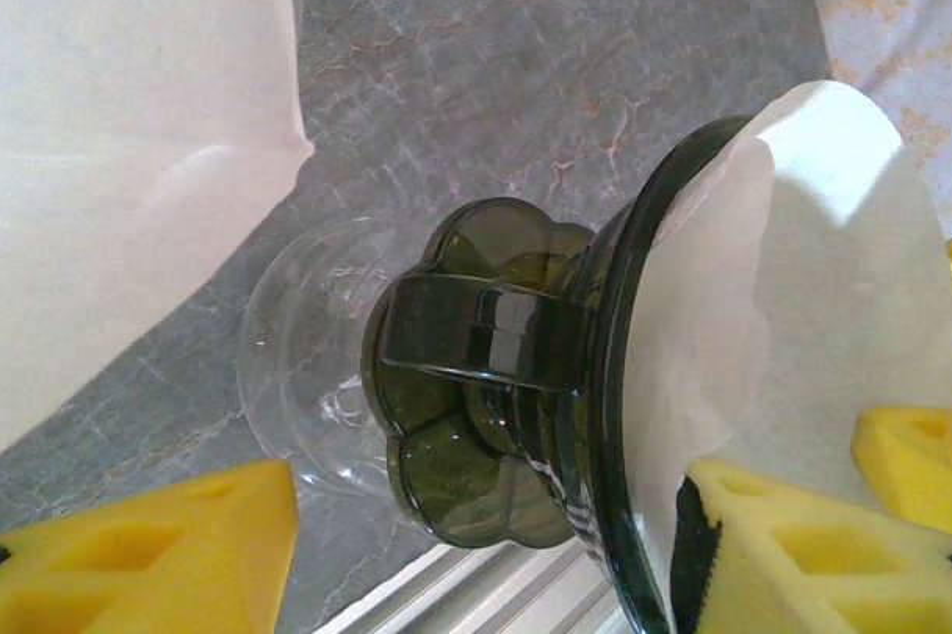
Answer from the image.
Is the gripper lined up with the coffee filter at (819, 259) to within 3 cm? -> no
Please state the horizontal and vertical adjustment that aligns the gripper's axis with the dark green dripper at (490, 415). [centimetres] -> In the gripper's own frame, pointing the fingers straight at the dark green dripper at (490, 415) calls for a shift of 0.4 cm right and 3.2 cm down.
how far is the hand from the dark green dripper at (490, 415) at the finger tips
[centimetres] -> The distance from the fingertips to the dark green dripper at (490, 415) is 6.4 cm.
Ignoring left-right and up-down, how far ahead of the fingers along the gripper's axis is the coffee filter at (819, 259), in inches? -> Only counting the approach direction, the coffee filter at (819, 259) is forward of the fingertip plane by 1.3 in.
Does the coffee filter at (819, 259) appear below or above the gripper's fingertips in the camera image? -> In the camera image, the coffee filter at (819, 259) is above the gripper's fingertips.
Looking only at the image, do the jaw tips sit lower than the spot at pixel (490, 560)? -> No.
